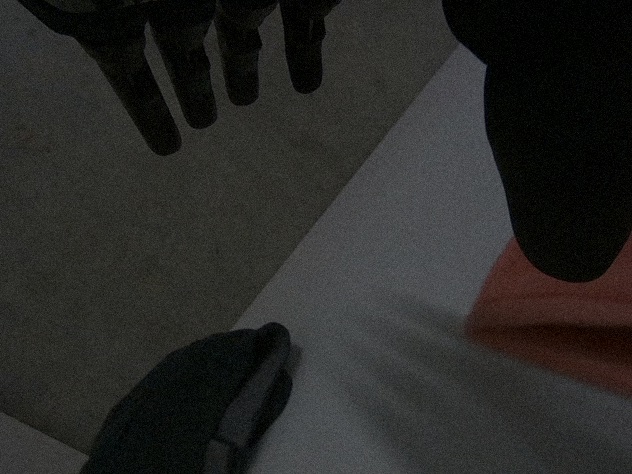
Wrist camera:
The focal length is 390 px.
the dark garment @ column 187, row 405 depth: 35.0 cm
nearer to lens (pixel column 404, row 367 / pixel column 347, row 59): Pixel column 404, row 367
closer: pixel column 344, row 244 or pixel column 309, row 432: Pixel column 309, row 432
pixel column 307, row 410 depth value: 32.2 cm
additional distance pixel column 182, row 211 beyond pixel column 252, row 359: 25.0 cm
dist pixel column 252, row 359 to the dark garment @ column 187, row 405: 7.0 cm
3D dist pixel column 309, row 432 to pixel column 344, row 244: 25.5 cm
